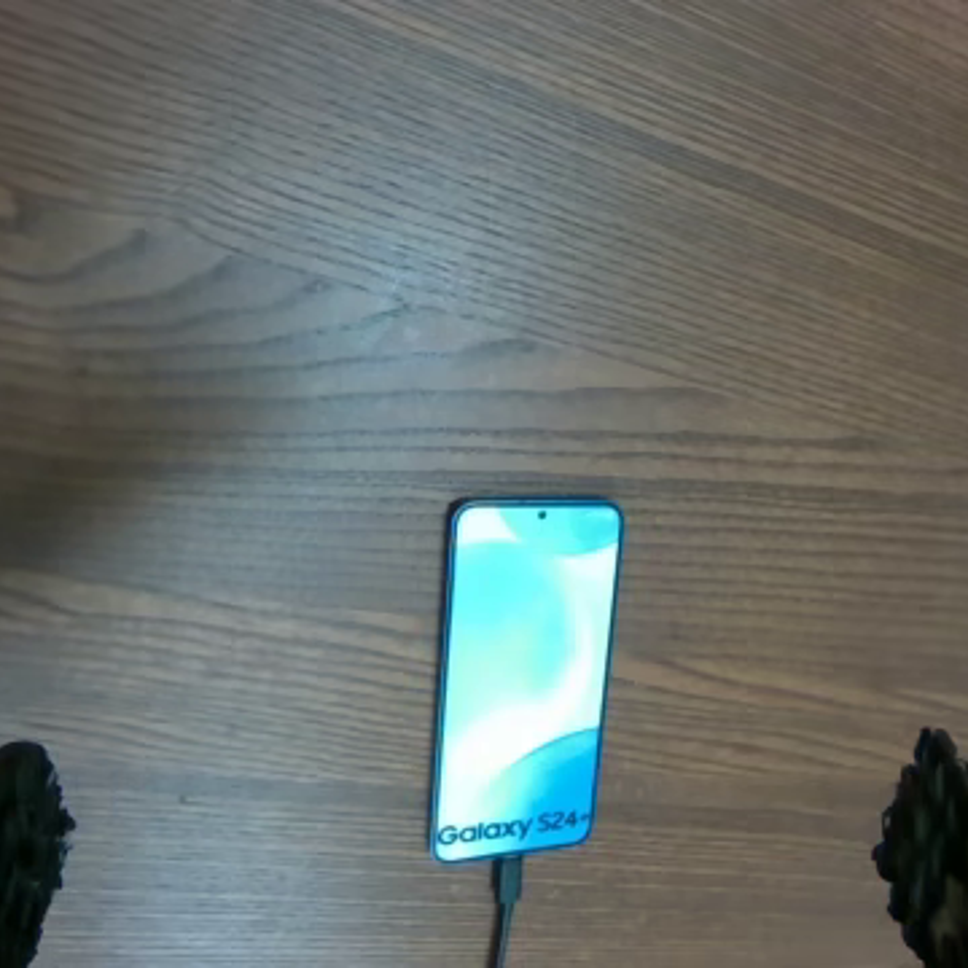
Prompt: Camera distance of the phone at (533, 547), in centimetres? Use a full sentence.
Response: The distance between the lens and the phone at (533, 547) is 35.6 centimetres.

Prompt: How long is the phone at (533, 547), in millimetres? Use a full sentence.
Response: Taking its longest dimension, the phone at (533, 547) measures about 157 millimetres.

